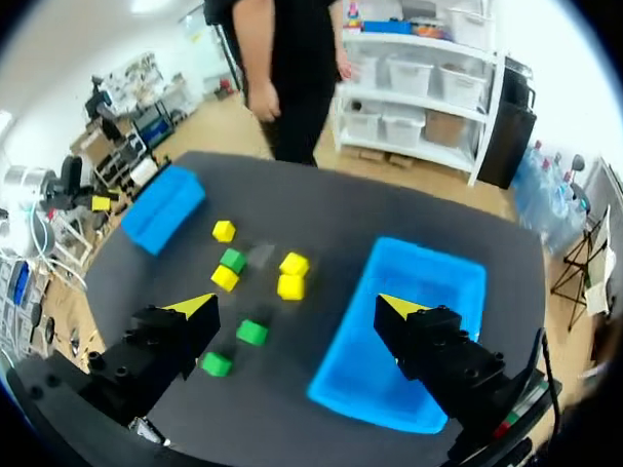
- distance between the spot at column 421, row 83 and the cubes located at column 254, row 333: 1.422 m
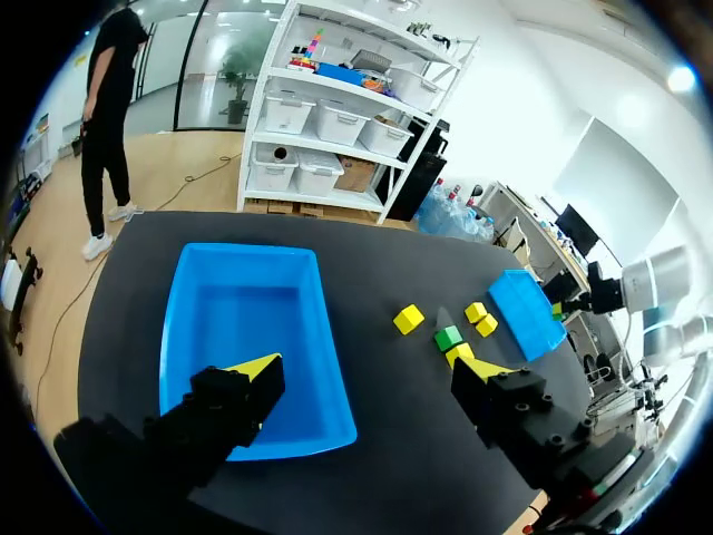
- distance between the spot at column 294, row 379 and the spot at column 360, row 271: 0.218 m
